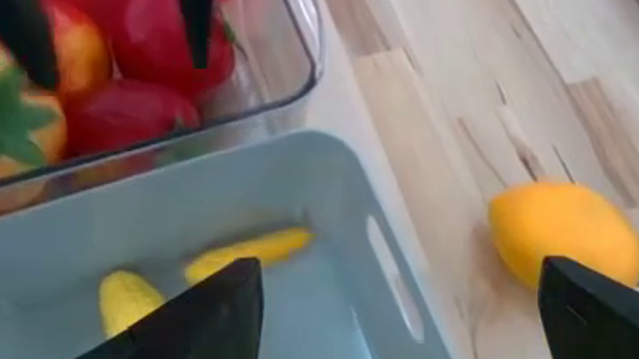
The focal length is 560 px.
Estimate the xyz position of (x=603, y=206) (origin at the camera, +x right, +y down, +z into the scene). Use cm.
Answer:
(13.5, 1.3, 25.6)

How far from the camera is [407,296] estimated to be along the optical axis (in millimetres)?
215

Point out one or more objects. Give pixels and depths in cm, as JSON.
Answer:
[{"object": "orange fruit", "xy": [565, 236], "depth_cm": 24.9}]

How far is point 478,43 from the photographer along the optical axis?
1.217 feet

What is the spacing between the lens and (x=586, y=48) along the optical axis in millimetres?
370

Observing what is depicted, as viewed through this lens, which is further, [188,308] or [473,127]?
[473,127]

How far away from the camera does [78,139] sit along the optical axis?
0.256 m

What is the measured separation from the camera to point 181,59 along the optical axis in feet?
0.955

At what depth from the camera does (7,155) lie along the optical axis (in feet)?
0.713

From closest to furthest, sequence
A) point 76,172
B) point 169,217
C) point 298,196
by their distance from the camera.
point 76,172 < point 169,217 < point 298,196

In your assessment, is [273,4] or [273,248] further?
[273,248]

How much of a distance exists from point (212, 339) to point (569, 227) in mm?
216

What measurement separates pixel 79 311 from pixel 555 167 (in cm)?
27.3

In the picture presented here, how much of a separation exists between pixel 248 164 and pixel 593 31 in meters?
0.277

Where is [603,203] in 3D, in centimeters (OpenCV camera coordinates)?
(13.7, 1.2, 25.9)

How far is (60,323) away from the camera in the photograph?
276 mm

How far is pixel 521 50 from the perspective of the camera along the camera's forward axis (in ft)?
1.210
